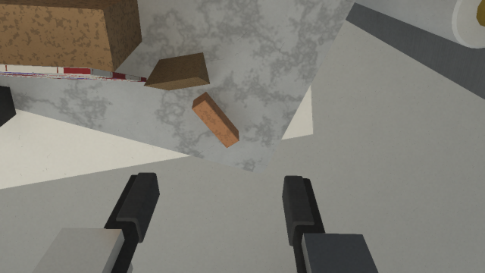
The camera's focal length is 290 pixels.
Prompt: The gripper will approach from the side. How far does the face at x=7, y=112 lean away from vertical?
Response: 0°

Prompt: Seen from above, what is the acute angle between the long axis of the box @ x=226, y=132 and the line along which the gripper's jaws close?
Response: 55°

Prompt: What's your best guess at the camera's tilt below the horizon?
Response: 57°

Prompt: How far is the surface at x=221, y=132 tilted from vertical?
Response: 90°

